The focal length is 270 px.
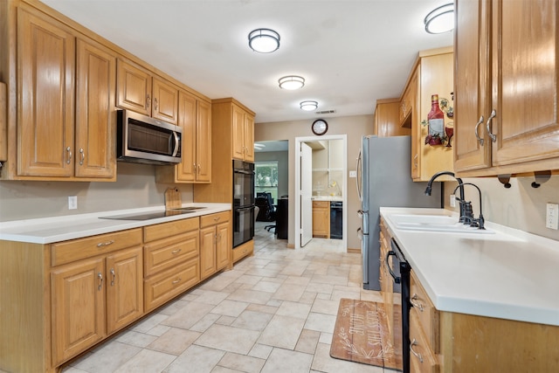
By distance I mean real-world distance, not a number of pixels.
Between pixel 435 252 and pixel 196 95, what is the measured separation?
3.33 meters

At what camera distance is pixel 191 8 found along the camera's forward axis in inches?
73.8

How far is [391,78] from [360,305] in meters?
2.48

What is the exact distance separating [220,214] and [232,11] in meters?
2.30

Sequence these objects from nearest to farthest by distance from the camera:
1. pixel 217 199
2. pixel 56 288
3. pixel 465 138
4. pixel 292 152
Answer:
1. pixel 465 138
2. pixel 56 288
3. pixel 217 199
4. pixel 292 152

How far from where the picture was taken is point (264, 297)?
280 centimetres

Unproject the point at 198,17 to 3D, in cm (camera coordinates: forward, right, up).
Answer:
(197, -59, 124)

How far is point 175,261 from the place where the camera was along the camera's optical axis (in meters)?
2.66

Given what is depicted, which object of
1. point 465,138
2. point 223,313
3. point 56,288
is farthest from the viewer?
point 223,313

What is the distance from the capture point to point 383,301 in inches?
102

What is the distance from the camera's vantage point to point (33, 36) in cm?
179

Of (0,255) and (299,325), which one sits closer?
(0,255)

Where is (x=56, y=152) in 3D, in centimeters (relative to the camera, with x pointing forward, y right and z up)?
(194, -161, 25)

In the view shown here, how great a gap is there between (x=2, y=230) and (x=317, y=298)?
8.51 feet

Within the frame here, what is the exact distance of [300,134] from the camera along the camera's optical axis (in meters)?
4.92

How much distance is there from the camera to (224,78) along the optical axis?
309 centimetres

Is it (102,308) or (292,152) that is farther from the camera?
(292,152)

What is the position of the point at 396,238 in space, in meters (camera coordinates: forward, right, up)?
(1.56, 0.67, -0.30)

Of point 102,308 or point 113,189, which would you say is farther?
point 113,189

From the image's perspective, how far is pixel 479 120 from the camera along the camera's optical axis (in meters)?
1.07

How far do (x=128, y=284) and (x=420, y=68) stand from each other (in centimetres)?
312

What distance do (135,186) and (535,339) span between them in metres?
3.24

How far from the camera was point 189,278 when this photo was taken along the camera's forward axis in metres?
2.86
